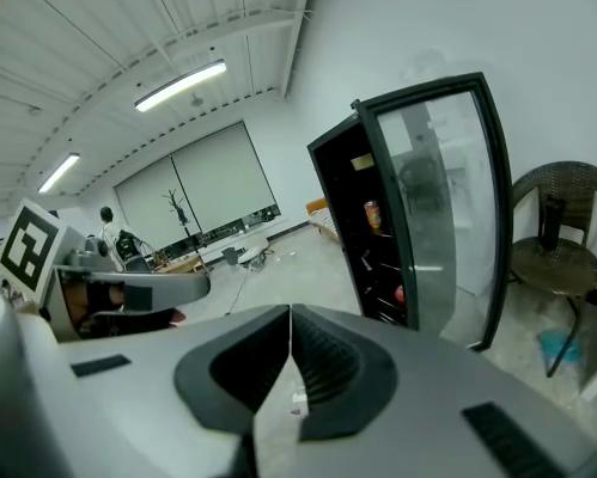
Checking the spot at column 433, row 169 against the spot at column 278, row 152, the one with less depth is the spot at column 433, row 169.
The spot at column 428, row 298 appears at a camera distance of 0.5m.
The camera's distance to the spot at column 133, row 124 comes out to 1.9m.
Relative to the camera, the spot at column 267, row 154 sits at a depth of 3.2m.
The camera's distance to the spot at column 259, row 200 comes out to 3.5m.
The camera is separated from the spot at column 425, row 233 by 0.5m.
